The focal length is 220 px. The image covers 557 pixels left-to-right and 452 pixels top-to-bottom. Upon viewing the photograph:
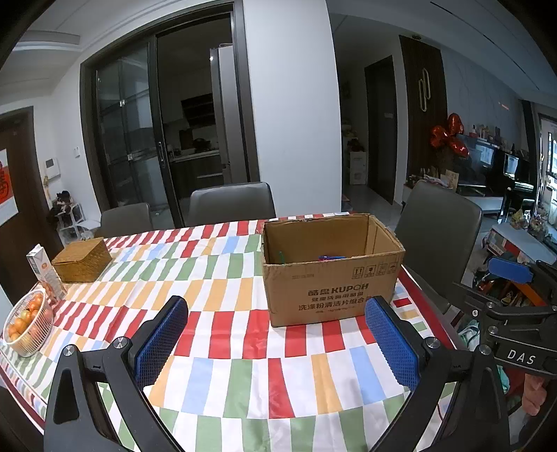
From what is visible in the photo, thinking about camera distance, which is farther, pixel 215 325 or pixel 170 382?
pixel 215 325

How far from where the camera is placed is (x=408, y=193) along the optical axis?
223.7cm

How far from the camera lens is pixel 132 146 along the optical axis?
1435 millimetres

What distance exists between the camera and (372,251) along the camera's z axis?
43.5 cm

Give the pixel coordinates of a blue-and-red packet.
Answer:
[331,258]

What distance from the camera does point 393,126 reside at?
2435 mm

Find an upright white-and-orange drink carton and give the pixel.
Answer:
(45, 272)

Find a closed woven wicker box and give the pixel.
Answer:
(82, 259)

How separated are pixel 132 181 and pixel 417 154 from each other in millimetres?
3058

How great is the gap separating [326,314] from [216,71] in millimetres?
1816

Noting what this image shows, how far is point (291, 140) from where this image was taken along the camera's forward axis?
1.40 m

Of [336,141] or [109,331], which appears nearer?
[109,331]

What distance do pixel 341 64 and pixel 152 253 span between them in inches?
164.36

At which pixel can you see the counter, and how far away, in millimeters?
[223, 335], 362 millimeters

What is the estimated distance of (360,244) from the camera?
46.4cm

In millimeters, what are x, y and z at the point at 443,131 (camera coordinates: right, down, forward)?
(1969, -1162, 1826)

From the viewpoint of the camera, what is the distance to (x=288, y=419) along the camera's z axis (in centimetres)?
21.1

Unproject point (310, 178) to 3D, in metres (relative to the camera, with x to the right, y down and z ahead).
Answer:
(0.229, -0.345, 1.528)

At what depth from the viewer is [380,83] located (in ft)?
8.03

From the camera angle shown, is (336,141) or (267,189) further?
(336,141)

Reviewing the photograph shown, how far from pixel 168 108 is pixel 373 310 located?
404.2 centimetres

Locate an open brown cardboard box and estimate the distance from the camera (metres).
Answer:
[331,278], 0.317 metres
